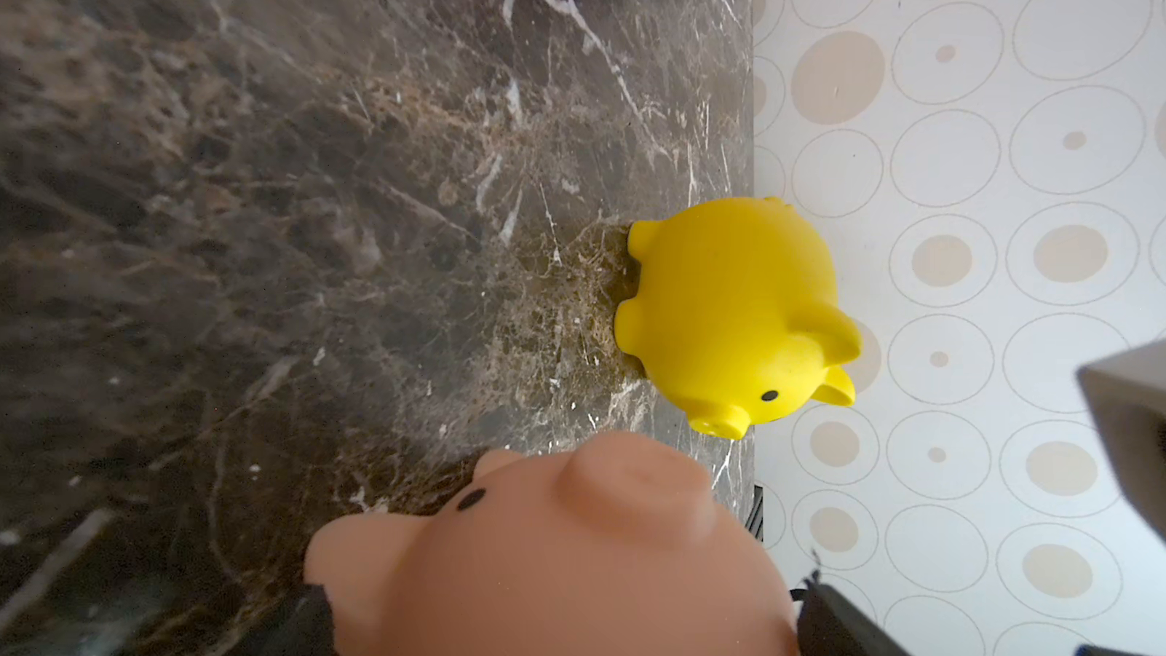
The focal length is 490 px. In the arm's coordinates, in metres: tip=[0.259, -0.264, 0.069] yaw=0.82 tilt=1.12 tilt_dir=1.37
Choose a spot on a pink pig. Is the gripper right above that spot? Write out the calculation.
Pink pig: pixel (564, 624)
Spot straight below the gripper: (561, 611)
Offset right in the image ≈ -0.014 m
Offset up in the image ≈ 0.006 m, ignoring height (the point only appears below the landing spot because of the viewpoint)
Image right, in the arm's axes = (cos(yaw), sin(yaw)) = (cos(0.82), sin(0.82)) = (0.682, 0.731)
Image up, in the arm's axes = (-sin(yaw), cos(yaw)) = (-0.731, 0.682)
Move = offset right × image right + offset up × image up = -0.014 × (0.682, 0.731) + 0.006 × (-0.731, 0.682) = (-0.014, -0.006) m
Target = tip + move = (0.259, -0.264) + (-0.014, -0.006) = (0.245, -0.270) m
Length of the move = √((-0.014)² + (-0.006)²) = 0.015 m
Lined up (within 0.02 m)? 0.015 < 0.02, so yes
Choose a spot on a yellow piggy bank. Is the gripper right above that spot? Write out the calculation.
Yellow piggy bank: pixel (734, 327)
Spot straight below the gripper: (561, 611)
Offset right in the image ≈ 0.148 m
Offset up in the image ≈ 0.056 m
Image right, in the arm's axes = (cos(yaw), sin(yaw)) = (cos(0.82), sin(0.82)) = (0.682, 0.731)
Image up, in the arm's axes = (-sin(yaw), cos(yaw)) = (-0.731, 0.682)
Move = offset right × image right + offset up × image up = 0.148 × (0.682, 0.731) + 0.056 × (-0.731, 0.682) = (0.060, 0.146) m
Target = tip + move = (0.259, -0.264) + (0.060, 0.146) = (0.319, -0.118) m
Length of the move = √(0.060² + 0.146²) = 0.158 m
Lined up (within 0.02 m)? 0.158 ≥ 0.02, so no
